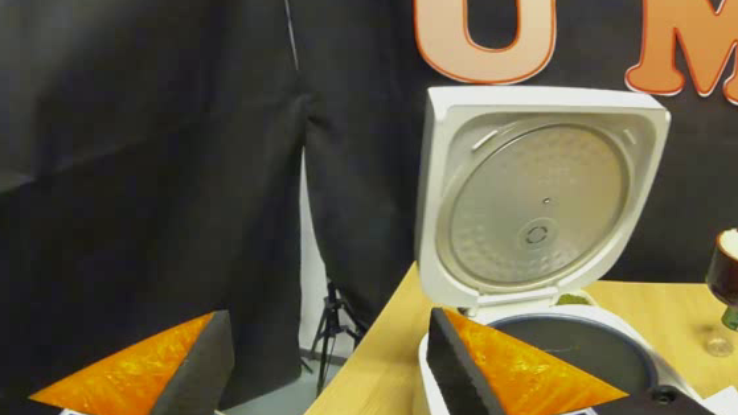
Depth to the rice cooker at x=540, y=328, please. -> 44.7 centimetres.
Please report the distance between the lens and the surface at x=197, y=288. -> 80.3 centimetres.
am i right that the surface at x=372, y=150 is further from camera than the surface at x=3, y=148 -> Yes.
